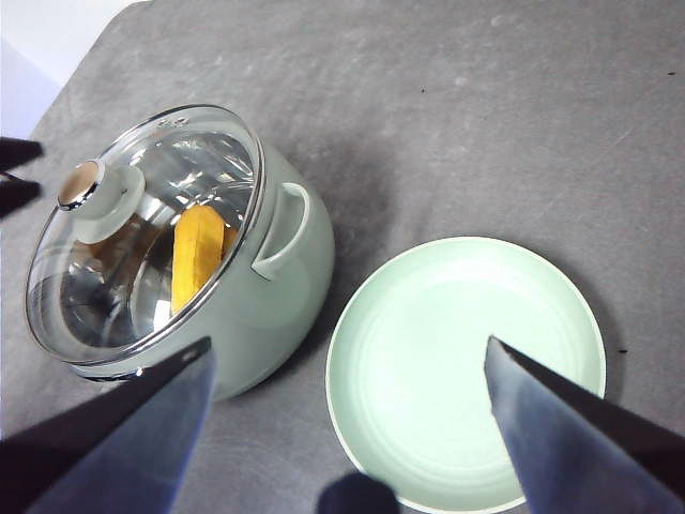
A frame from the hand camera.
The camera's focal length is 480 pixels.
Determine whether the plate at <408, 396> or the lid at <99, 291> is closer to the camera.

plate

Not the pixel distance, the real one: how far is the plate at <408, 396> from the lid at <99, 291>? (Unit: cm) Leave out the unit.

29.4

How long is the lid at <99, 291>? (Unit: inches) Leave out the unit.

9.3

